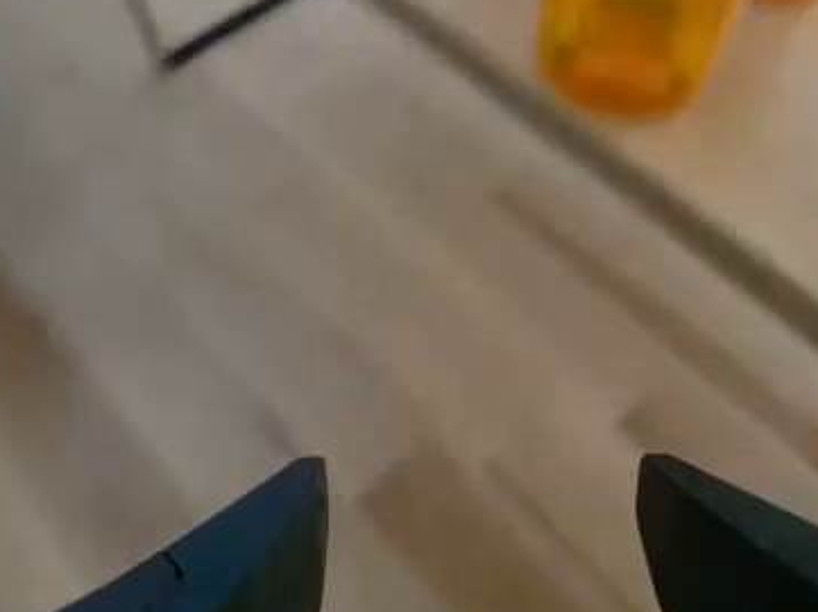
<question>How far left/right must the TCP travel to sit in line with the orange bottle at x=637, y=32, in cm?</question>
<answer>right: 3 cm</answer>
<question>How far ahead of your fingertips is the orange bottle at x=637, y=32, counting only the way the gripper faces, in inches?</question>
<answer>3 in</answer>
